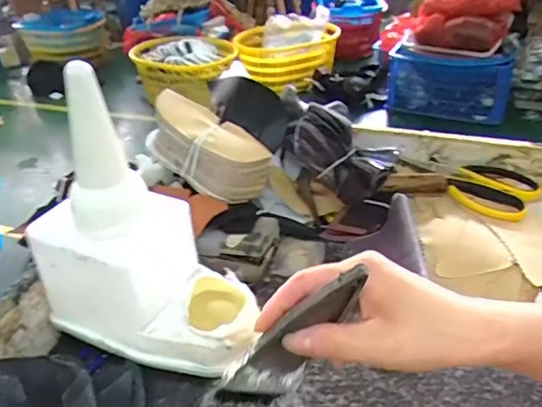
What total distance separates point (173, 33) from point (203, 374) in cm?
198.9

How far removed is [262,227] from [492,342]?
0.332 m

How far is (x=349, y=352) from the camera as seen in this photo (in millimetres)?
288

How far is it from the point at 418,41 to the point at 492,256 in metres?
1.616

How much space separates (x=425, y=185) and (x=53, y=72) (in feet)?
7.095

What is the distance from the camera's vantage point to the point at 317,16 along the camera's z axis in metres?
2.100

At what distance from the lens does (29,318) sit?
47.5cm

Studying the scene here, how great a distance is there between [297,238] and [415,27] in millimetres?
1638

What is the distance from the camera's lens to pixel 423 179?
2.069 ft

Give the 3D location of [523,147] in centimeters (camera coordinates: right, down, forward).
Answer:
(31.8, -7.0, 63.3)

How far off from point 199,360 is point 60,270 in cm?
14.7

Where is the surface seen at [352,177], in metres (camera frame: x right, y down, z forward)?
(0.098, -0.031, 0.606)

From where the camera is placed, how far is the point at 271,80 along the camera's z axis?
2401 millimetres

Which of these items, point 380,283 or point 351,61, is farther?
point 351,61

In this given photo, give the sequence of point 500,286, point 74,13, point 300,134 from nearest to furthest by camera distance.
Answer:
point 500,286
point 300,134
point 74,13

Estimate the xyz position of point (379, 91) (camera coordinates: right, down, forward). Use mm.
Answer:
(491, -506, 2276)

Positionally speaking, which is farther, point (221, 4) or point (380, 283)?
point (221, 4)

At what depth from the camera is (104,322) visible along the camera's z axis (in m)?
0.463

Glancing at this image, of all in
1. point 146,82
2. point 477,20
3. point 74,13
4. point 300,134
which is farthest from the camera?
point 74,13

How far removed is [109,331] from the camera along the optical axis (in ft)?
1.525

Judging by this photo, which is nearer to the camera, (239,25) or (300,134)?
(300,134)

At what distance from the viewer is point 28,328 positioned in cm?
47.7

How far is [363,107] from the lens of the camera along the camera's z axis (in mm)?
2345
